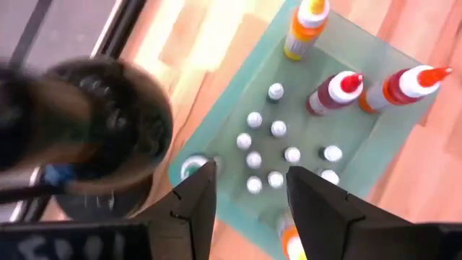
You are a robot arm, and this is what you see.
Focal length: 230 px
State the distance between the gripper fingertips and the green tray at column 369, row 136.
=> around 25.4 centimetres
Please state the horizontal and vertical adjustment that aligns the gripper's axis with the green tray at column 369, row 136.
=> 16.6 centimetres to the right; 5.2 centimetres down
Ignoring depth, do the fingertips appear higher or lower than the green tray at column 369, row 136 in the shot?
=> lower
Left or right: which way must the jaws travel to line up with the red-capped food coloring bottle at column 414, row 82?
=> right
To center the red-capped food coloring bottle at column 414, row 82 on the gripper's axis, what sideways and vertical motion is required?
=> 15.2 centimetres to the right; 2.6 centimetres up
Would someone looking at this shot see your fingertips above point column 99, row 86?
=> no
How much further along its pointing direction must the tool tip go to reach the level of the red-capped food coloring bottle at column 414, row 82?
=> around 11.4 centimetres
